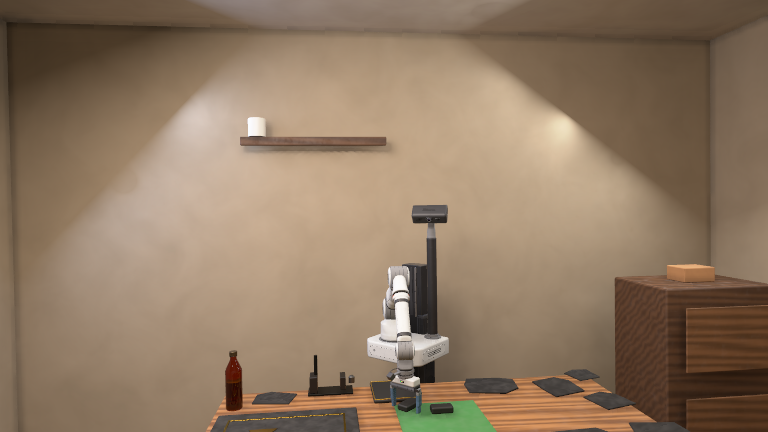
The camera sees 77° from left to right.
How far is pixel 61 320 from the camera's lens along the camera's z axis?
2.778 m

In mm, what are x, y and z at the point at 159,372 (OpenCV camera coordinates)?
(-1315, 917, 2844)

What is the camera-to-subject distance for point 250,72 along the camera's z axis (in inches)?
113.27

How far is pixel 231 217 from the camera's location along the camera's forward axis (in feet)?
9.439

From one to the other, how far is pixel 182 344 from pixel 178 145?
3.832 feet

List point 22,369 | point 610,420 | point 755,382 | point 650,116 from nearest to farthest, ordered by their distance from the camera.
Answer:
point 610,420 < point 755,382 < point 22,369 < point 650,116

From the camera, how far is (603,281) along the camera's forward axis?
315.1 centimetres

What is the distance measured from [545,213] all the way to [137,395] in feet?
8.861

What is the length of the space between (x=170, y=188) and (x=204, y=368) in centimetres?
107.9

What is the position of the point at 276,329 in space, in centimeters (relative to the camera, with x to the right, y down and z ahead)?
(-64.6, 68.2, 291.7)

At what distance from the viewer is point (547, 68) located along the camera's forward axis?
308.6 cm

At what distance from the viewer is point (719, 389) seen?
8.071ft

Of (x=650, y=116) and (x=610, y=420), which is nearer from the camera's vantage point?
(x=610, y=420)

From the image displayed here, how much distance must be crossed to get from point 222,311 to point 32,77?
1.700 meters

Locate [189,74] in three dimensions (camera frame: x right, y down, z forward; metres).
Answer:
(-1.137, -0.827, 2.838)

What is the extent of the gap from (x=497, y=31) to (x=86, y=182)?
2.589 m

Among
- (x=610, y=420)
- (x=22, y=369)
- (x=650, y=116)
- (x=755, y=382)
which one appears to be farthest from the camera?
(x=650, y=116)

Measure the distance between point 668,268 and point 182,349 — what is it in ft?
9.268

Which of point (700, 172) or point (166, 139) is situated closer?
point (166, 139)

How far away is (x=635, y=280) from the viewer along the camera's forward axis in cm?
270.9

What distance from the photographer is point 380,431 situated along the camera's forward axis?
1797 millimetres

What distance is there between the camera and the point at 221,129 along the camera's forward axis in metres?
2.863

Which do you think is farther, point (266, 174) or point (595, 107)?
point (595, 107)
